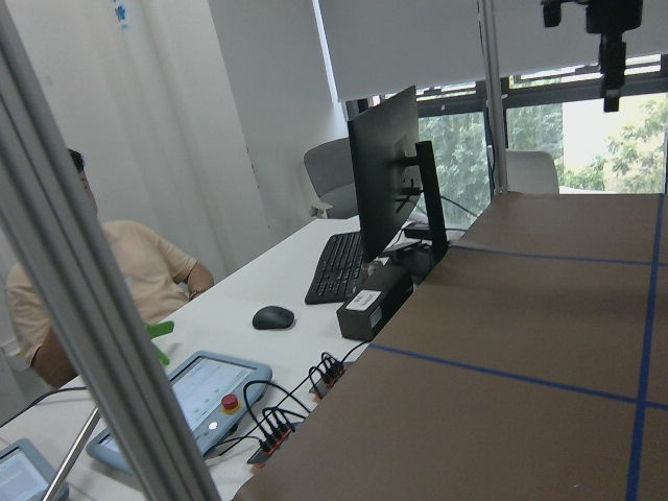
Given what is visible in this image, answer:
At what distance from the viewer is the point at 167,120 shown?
2389mm

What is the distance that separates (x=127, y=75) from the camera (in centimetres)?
238.1

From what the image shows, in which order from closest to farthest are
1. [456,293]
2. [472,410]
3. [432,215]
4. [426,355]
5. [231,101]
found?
[472,410]
[426,355]
[456,293]
[432,215]
[231,101]

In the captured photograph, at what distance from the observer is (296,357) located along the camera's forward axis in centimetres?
98.5

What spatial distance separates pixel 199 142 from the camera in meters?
2.422

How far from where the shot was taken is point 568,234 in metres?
1.016

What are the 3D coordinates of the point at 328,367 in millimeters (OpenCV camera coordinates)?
(-11, 217, 909)

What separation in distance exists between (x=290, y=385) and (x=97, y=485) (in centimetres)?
35.1

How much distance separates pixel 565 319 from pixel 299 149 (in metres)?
1.985

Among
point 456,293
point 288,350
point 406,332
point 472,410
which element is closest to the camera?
point 472,410

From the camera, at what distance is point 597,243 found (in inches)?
37.71

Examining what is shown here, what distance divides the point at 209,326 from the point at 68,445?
1.242 feet

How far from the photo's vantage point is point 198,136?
241.0 cm

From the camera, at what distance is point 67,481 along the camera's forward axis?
79.6 centimetres

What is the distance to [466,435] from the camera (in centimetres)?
60.2

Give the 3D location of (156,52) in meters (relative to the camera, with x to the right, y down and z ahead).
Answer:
(-0.843, -0.947, 2.291)

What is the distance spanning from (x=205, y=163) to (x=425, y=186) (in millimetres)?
1559

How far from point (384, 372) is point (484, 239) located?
1.513 feet

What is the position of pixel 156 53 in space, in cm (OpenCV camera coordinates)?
(-84.3, -94.2, 229.2)

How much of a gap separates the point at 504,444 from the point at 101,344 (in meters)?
0.471

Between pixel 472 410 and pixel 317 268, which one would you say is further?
pixel 317 268

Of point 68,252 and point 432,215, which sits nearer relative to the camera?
point 68,252

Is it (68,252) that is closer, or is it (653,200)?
(68,252)
